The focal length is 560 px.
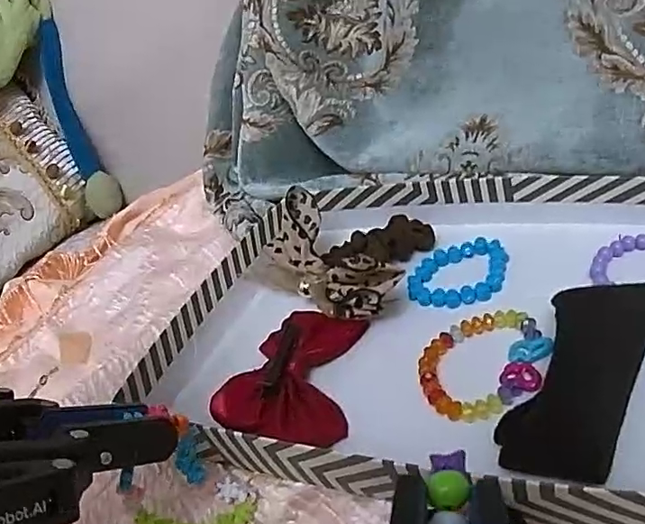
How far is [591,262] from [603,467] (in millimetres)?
164

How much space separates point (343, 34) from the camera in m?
0.484

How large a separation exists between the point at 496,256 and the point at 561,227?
5.5 cm

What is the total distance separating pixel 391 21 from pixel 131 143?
528 millimetres

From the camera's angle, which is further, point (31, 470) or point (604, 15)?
point (604, 15)

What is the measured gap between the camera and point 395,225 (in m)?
0.382

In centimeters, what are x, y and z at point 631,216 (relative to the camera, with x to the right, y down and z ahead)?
(19.8, -3.5, 31.9)

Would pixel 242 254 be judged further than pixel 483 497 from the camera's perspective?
Yes

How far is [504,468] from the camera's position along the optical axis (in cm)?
20.4

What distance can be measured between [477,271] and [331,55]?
262 millimetres

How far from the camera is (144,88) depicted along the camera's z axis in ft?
2.446

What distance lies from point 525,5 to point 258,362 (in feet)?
1.055

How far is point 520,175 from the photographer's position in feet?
1.162

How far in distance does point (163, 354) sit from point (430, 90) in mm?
293

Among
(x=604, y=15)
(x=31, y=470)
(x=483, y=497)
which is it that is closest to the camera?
(x=483, y=497)

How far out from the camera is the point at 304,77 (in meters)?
0.477

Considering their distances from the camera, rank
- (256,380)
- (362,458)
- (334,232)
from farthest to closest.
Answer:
(334,232), (256,380), (362,458)

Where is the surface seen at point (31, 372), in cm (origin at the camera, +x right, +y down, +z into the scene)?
(-27.3, 8.7, 45.3)

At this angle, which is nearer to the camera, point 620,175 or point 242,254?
point 620,175

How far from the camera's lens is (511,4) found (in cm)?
37.6

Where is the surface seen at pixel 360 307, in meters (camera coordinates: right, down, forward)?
(0.022, 0.026, 0.319)

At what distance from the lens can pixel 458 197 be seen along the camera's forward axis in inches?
14.96

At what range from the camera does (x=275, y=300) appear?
1.294 feet
